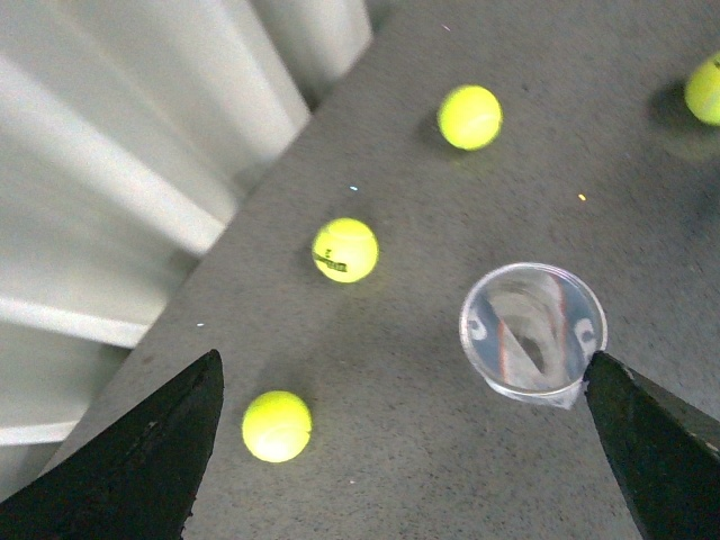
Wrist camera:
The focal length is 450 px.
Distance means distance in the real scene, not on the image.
The distance separating the spot at (367, 404) and the spot at (358, 149) is roughly 31.8 centimeters.
From where the picture was taken, the spot at (588, 78) is about 52.4 centimeters away.
From the lens, the spot at (367, 404) is about 46.2 centimeters away.
Between the spot at (358, 149) and the spot at (717, 207), the one that comes first in depth is the spot at (717, 207).
Looking at the spot at (276, 358) and the spot at (38, 269), the camera sits closer to the spot at (38, 269).
From the viewpoint of this photo, the spot at (278, 128) is 55.9 centimeters away.
